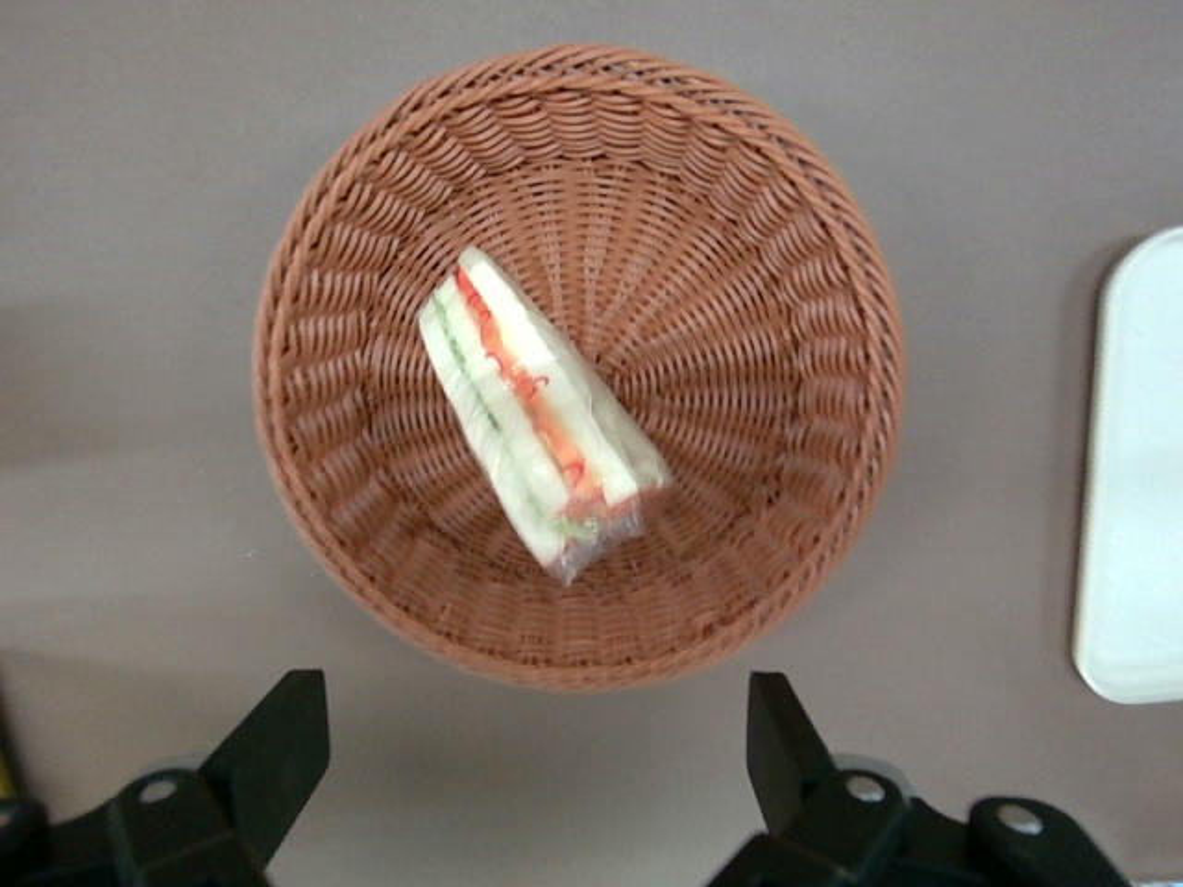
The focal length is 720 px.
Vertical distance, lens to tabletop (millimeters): 371
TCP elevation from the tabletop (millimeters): 228
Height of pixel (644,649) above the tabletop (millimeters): 47
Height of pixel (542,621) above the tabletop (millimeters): 31
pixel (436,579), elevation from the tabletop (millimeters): 30
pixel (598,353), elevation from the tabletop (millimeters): 16
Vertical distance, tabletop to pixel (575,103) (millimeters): 45
